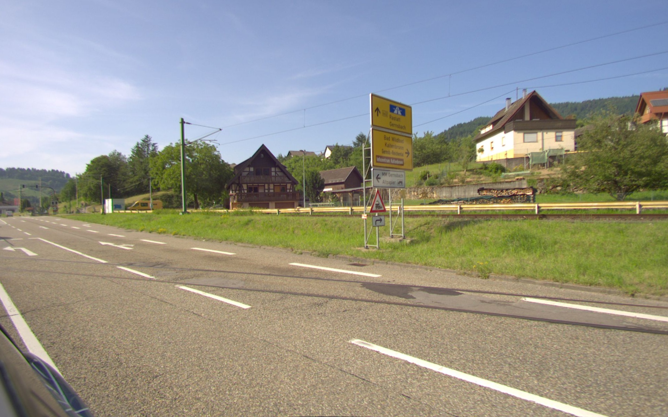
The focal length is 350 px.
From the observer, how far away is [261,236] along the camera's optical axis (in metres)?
15.8

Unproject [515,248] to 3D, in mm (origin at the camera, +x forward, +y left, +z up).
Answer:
(9046, -4858, -1042)

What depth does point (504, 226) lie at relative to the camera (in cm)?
1099

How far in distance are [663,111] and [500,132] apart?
89.6 ft

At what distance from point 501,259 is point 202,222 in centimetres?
1830

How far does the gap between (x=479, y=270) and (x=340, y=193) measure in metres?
35.8

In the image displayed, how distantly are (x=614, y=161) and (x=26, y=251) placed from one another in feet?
101

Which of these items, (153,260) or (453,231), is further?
(453,231)

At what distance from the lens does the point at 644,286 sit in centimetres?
608

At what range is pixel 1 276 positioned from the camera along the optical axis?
801 centimetres

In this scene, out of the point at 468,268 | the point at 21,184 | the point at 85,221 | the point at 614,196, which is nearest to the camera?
the point at 468,268

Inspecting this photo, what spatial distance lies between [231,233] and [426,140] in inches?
2214

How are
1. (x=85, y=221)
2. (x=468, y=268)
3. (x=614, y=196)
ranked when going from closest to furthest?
1. (x=468, y=268)
2. (x=614, y=196)
3. (x=85, y=221)

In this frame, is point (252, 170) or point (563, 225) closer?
point (563, 225)

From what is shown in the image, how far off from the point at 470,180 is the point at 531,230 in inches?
1378

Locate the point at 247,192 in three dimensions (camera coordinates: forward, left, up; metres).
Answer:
(50.65, 11.87, 2.13)

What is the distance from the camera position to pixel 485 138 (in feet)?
196

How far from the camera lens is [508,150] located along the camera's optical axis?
5201 cm

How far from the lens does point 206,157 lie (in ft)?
191

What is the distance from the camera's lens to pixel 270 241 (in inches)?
544

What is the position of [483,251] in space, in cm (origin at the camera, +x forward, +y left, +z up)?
(915, -408, -114)

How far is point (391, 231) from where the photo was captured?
42.4 ft

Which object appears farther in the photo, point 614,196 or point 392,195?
point 392,195
